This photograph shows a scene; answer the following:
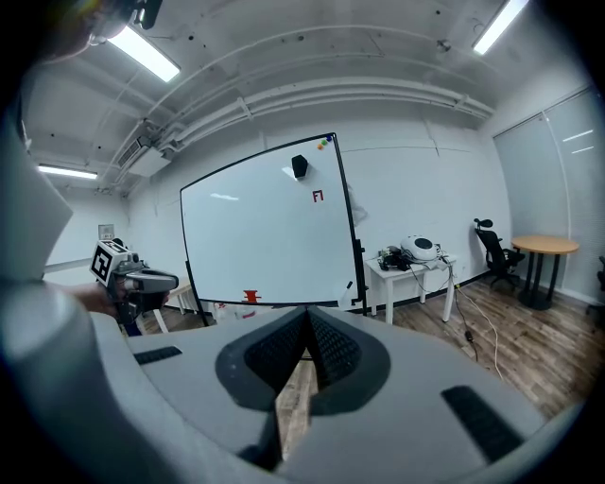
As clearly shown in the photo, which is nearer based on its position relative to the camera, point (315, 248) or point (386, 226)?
point (315, 248)

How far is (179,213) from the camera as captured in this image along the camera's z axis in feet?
6.757

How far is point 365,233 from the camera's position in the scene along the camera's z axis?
1753mm

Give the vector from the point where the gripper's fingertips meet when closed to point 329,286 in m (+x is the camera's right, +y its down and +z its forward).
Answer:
(0.136, 0.204, 0.626)

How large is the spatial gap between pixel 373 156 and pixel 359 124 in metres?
0.549

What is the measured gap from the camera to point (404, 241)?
55.04 inches

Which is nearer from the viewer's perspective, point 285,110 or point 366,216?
point 366,216

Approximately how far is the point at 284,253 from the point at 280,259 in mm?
40

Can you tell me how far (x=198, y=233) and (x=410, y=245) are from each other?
6.250 ft

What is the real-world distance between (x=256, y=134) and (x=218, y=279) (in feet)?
6.895

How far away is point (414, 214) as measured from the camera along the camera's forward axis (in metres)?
1.643

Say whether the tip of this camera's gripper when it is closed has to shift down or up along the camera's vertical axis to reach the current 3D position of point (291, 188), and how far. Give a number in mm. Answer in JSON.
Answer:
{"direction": "up", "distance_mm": 321}

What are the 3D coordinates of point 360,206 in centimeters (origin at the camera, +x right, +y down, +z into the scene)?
(28.5, -16.6, 69.7)

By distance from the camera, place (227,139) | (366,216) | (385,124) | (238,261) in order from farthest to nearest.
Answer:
(227,139), (385,124), (238,261), (366,216)

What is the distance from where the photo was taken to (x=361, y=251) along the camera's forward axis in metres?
0.682

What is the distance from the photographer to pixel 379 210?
1.711 meters

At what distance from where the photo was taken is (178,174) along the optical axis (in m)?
2.057

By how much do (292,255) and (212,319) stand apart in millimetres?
2308

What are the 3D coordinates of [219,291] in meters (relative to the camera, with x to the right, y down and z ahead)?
(-0.609, 0.377, 0.896)

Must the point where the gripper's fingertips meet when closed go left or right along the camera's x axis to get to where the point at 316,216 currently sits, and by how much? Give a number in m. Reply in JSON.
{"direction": "right", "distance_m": 0.063}

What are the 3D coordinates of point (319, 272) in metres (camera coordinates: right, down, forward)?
(0.078, 0.179, 0.739)

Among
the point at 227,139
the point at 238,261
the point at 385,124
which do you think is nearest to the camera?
the point at 238,261

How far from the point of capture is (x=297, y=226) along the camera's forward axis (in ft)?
2.444

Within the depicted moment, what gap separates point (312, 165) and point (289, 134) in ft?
5.161

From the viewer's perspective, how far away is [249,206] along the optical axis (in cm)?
79.4

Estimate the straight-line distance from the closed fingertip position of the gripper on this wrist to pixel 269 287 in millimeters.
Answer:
764

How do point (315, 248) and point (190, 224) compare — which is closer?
point (315, 248)
